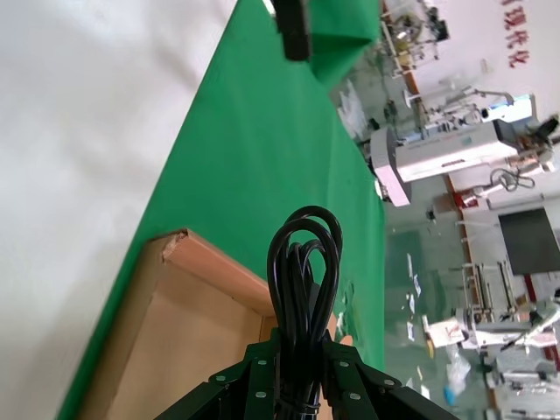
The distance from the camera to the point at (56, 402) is 0.7 ft.
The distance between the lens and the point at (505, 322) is 15.2 ft.
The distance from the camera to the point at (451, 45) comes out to 15.5 ft.
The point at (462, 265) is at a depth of 19.6 ft.
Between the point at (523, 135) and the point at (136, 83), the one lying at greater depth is the point at (523, 135).
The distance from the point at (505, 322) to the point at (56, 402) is 18.5 ft.
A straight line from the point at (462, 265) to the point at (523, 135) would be 12.5 ft long.
